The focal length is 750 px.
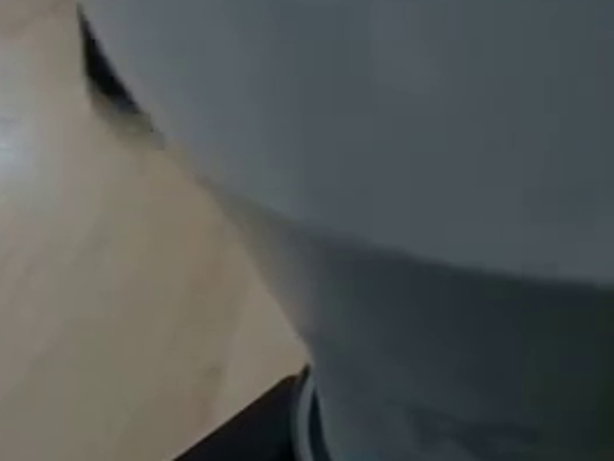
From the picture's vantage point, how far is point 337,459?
0.08 m

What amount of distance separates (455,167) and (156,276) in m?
0.18

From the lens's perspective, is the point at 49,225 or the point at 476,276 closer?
the point at 476,276

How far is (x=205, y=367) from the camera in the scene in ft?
0.61

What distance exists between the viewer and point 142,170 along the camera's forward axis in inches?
10.17

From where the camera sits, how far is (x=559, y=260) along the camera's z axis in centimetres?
4.1

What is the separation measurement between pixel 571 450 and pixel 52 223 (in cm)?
20.4

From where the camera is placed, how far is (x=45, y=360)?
0.19 meters

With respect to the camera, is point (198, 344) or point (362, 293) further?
point (198, 344)

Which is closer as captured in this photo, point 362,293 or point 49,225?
point 362,293

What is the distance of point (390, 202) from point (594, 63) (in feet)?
0.04

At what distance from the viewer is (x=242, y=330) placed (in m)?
0.20

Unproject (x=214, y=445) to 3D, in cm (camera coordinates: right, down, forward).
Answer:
(-1.0, 2.3, 8.0)

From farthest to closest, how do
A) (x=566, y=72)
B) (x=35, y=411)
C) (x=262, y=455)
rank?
(x=35, y=411), (x=262, y=455), (x=566, y=72)

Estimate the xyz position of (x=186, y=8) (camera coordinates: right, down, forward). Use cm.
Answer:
(-0.7, -1.3, 4.4)

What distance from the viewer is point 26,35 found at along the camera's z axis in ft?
1.14

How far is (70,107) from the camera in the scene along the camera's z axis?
29.3 centimetres

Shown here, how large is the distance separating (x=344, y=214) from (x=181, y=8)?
15 millimetres

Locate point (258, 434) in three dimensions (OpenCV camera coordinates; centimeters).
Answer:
(-0.5, 2.3, 8.3)

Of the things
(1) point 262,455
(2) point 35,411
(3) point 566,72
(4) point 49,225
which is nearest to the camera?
(3) point 566,72

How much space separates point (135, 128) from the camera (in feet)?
0.92
